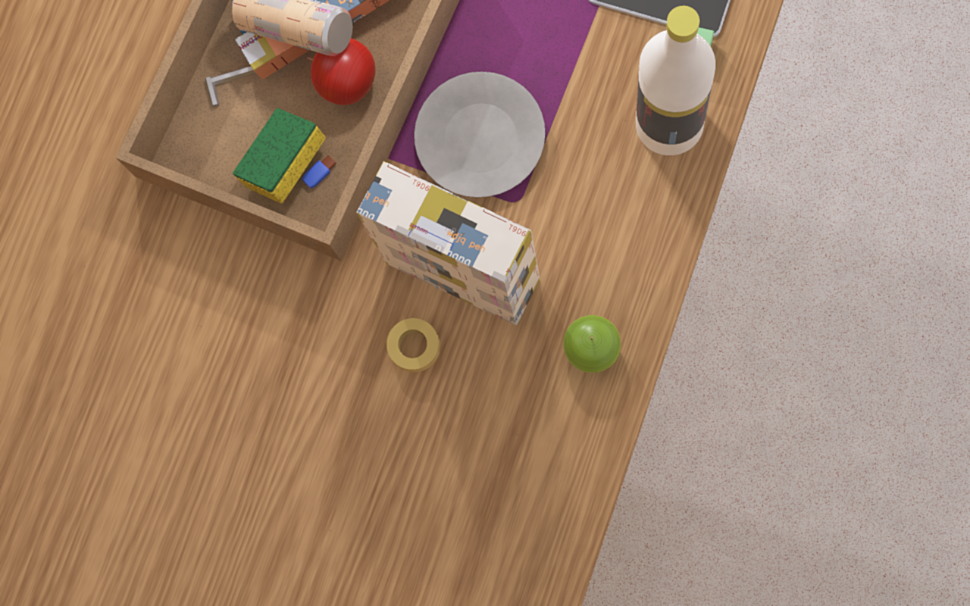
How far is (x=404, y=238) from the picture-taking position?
1.543m

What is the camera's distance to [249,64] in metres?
1.803

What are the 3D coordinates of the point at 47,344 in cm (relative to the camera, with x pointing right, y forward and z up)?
(-49.1, 175.6, -4.6)

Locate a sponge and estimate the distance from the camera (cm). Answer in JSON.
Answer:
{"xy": [279, 155], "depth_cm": 172.7}

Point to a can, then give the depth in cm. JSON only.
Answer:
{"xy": [296, 23], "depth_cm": 169.0}

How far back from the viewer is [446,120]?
5.804 feet

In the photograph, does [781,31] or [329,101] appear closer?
[329,101]

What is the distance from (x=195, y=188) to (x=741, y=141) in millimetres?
1102

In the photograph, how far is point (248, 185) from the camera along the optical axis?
1750 mm

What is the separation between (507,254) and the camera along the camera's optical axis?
1.513 meters

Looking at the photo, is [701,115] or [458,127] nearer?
[701,115]

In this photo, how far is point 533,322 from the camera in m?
1.720

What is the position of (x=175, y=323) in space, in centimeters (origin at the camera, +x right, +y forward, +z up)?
(-34.6, 175.0, -2.3)

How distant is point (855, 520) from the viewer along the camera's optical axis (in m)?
2.382

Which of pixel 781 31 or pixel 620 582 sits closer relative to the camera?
pixel 620 582

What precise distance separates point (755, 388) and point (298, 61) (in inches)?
38.84

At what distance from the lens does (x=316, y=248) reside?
1.740m

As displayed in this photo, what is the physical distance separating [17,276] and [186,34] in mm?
335

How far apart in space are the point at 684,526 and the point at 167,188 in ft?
3.380
